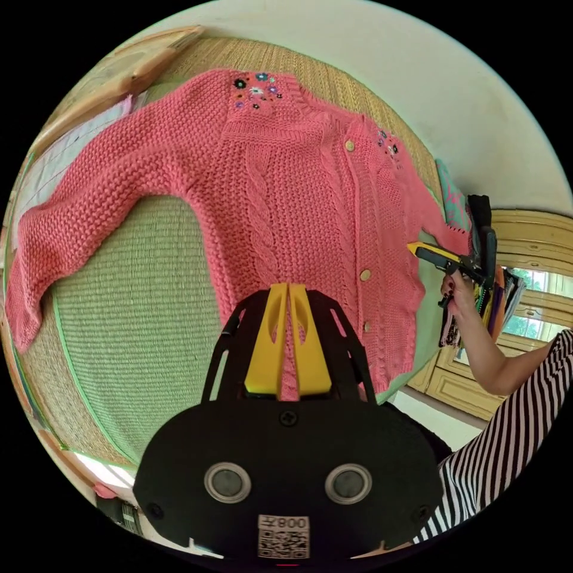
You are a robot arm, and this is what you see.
[INFO] the surface at 197,384 range from camera: 14.8 centimetres
[INFO] nearer of the surface at 240,287 and the surface at 262,342: the surface at 262,342
[INFO] closer to viewer the surface at 323,349 vs the surface at 230,271: the surface at 323,349
[INFO] depth reading for the surface at 418,209: 28.5 centimetres
